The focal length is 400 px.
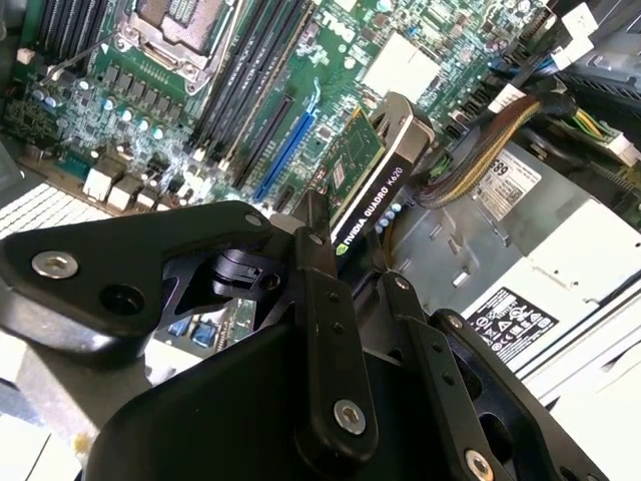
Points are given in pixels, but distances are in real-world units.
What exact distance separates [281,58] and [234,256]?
0.239 meters

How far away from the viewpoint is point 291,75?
0.997 feet

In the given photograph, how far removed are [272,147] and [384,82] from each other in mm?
103

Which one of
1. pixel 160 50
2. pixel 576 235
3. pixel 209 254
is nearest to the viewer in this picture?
pixel 209 254

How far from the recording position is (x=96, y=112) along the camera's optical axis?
31.6 centimetres

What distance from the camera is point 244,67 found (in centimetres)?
29.8

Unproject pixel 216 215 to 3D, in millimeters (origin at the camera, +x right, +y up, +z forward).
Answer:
(-26, 6, 102)

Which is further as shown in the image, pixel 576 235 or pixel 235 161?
pixel 235 161

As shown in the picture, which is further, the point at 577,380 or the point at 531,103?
the point at 577,380

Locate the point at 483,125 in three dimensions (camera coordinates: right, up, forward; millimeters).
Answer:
(122, 85, 293)

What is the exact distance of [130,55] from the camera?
11.62 inches

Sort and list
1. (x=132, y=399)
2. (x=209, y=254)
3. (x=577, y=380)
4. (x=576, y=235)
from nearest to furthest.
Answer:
(x=132, y=399)
(x=209, y=254)
(x=576, y=235)
(x=577, y=380)

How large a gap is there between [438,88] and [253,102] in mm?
145

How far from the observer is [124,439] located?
5.2cm

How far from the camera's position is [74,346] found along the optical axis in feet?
0.203

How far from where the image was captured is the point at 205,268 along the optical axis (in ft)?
0.330

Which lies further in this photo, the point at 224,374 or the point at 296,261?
the point at 296,261

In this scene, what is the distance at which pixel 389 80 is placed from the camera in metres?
0.303

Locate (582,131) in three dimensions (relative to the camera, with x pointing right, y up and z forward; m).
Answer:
(0.177, 0.073, 0.264)

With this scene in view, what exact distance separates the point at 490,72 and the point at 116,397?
331mm

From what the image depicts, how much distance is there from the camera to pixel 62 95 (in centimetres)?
30.8

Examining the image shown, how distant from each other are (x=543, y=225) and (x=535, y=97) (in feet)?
0.294

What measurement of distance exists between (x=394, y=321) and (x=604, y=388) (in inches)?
39.89
